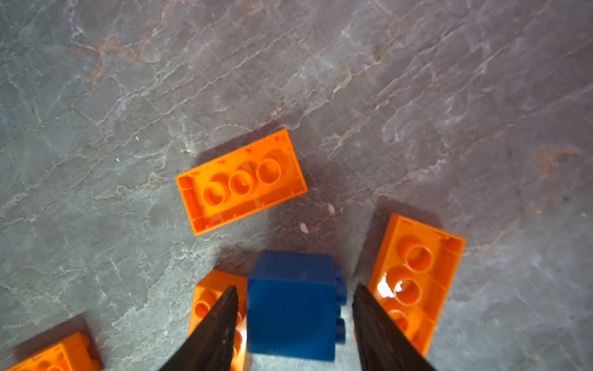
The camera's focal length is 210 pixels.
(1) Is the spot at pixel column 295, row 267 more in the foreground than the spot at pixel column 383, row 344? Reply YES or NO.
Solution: NO.
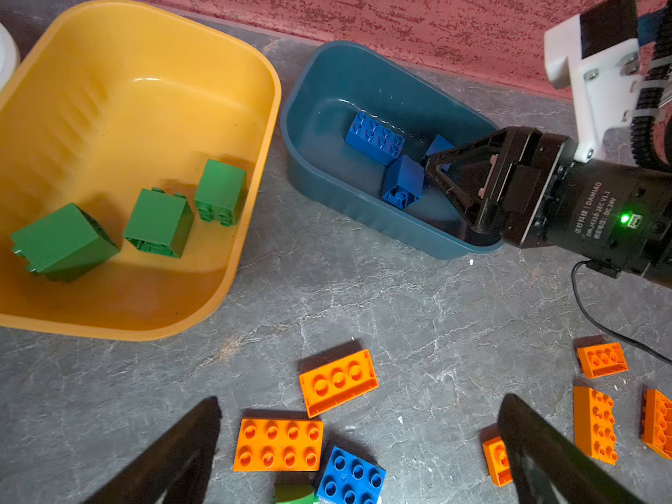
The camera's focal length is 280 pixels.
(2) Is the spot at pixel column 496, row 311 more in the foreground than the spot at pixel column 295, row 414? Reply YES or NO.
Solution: NO.
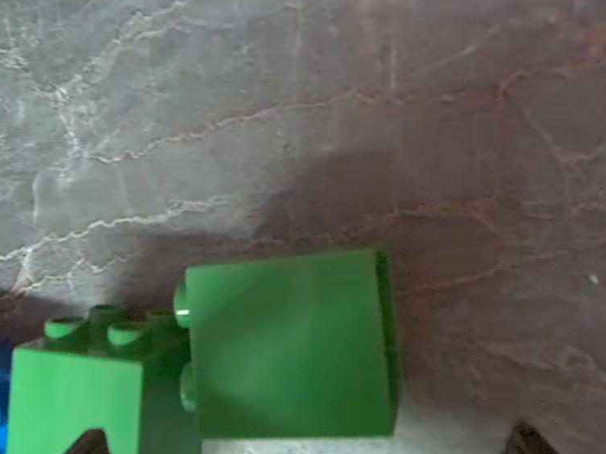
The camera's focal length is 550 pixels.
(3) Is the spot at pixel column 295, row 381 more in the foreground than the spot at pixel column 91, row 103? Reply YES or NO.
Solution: YES.
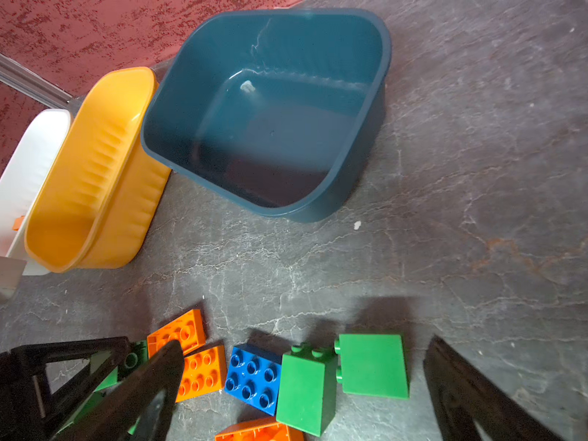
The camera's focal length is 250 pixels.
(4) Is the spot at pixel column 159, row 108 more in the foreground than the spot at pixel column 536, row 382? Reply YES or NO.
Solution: NO.
